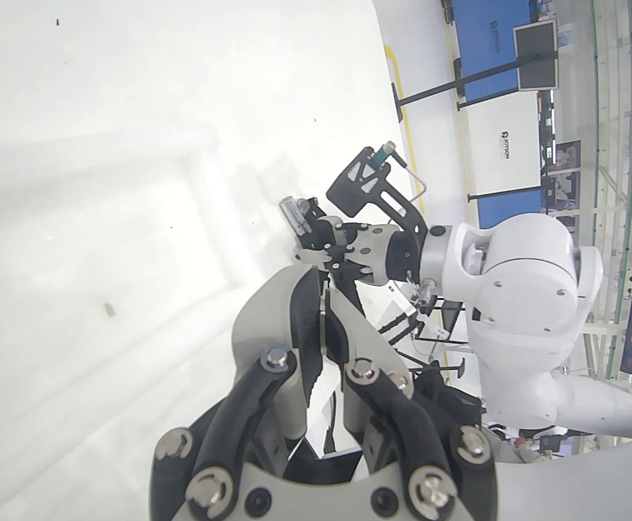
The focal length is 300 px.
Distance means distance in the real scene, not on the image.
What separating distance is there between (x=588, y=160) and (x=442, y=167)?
87.65 inches

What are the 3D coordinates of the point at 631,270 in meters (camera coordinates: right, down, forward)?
(4.517, 0.114, 3.973)

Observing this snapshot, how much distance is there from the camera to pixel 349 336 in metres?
0.104

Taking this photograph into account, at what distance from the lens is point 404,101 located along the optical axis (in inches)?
98.01

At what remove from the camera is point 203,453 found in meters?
0.064

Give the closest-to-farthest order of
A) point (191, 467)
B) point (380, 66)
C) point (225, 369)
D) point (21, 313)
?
point (191, 467)
point (21, 313)
point (225, 369)
point (380, 66)

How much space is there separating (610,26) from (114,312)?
5610 millimetres

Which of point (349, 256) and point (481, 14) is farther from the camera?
point (481, 14)

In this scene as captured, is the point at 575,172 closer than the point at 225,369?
No

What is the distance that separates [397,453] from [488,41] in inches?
183.39

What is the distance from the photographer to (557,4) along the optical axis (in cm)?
355.6

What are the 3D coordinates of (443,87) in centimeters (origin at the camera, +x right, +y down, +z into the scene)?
(99.9, -136.0, 241.6)

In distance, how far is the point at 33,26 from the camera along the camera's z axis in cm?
19.3

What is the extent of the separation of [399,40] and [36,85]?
3238 mm

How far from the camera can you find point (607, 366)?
12.740 ft

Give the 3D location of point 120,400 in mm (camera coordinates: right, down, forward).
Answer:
(-143, 101, 208)

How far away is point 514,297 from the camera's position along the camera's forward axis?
0.243 metres

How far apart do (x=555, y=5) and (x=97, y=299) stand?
557.3 centimetres

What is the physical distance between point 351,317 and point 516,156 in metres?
4.661

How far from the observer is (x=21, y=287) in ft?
0.558

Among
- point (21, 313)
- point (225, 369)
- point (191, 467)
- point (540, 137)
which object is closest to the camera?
point (191, 467)

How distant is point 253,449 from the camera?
7.0 centimetres

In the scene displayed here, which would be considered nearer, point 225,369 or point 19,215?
point 19,215
